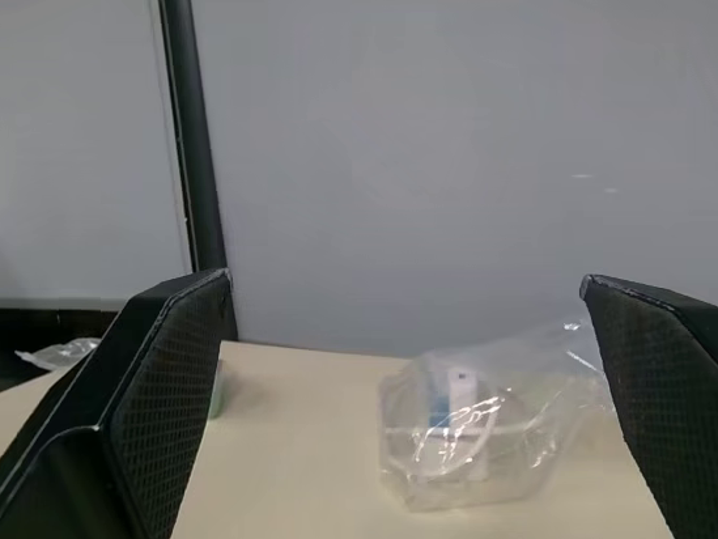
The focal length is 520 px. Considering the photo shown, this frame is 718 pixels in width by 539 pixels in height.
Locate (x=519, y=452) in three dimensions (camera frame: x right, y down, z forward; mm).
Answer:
(115, 131, 372)

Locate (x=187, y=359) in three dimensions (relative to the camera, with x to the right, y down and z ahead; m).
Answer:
(-0.026, 0.013, 0.076)

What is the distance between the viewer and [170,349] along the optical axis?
0.231 feet

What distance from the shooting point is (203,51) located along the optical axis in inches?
31.92

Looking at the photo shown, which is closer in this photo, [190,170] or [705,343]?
[705,343]

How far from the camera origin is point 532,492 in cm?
34.0

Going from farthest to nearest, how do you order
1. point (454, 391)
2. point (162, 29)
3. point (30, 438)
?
point (162, 29) > point (454, 391) > point (30, 438)

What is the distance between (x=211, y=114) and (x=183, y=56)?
99 millimetres

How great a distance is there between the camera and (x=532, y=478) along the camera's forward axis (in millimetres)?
353

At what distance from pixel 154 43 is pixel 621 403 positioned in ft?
2.96

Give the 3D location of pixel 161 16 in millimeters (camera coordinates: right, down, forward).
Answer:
(-314, -403, 804)

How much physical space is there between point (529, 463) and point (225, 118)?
0.69m

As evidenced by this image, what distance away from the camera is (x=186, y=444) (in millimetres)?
77

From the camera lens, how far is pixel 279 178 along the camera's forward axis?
2.710 feet

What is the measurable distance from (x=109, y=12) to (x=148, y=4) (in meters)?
0.07

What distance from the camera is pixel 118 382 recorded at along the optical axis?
0.06 m

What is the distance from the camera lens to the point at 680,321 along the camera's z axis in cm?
7.4

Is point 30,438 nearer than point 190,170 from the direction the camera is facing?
Yes

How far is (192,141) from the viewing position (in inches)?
32.92

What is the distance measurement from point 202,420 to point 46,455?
0.101 feet

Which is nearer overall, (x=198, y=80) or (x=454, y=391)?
(x=454, y=391)

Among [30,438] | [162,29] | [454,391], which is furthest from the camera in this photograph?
[162,29]
